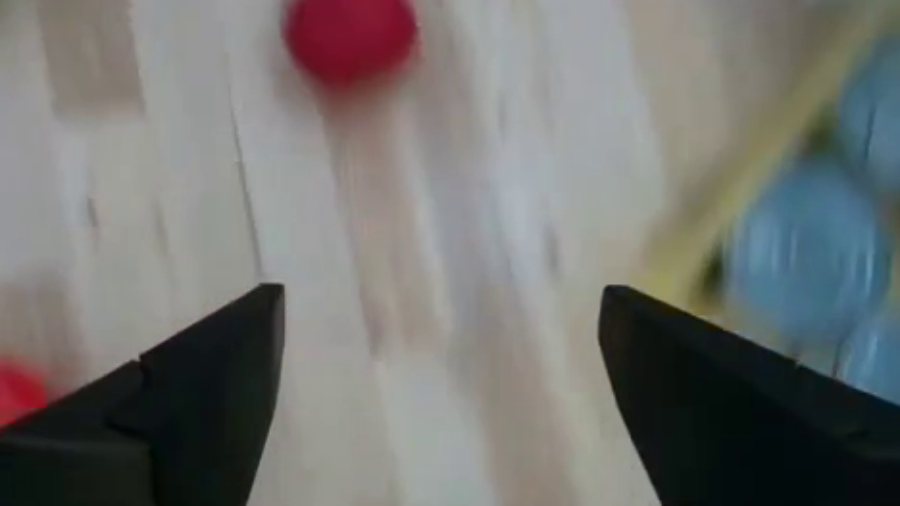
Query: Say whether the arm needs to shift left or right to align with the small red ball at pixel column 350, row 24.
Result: Left.
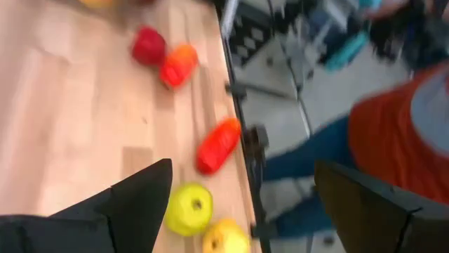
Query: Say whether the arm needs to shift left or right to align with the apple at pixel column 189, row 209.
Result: Left.
